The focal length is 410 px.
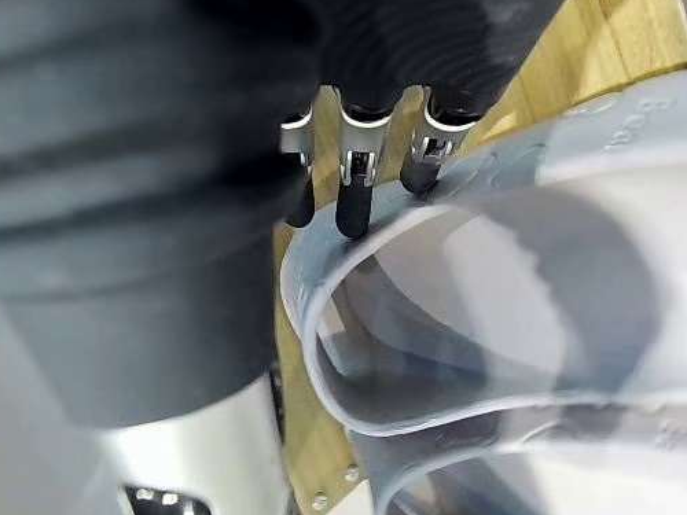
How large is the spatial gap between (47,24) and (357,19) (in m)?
0.042

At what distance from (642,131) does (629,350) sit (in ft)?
0.244

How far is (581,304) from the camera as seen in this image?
156mm

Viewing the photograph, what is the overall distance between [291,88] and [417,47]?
3.0 cm

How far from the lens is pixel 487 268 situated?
0.543 ft

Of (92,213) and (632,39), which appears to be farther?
(632,39)

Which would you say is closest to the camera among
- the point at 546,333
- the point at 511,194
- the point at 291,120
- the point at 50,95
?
the point at 50,95

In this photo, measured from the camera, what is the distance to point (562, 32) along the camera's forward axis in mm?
153

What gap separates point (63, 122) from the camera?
3.8cm

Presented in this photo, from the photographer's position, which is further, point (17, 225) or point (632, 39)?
point (632, 39)

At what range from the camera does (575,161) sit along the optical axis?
134 millimetres

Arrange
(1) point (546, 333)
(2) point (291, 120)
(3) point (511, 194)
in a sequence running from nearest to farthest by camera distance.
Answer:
(2) point (291, 120), (3) point (511, 194), (1) point (546, 333)

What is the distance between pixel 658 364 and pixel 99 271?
0.581ft

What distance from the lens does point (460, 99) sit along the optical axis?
0.308ft

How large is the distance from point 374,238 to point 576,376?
0.092 meters

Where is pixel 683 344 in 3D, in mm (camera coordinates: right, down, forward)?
(113, 29, 143)

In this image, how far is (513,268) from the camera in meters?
0.162

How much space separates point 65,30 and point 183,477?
0.057 meters

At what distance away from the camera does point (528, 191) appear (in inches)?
5.63

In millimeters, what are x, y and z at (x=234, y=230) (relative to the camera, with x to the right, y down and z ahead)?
(-14, -3, 52)

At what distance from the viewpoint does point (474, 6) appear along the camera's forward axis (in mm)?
62

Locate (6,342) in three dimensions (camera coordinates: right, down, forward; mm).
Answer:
(-157, 40, 186)
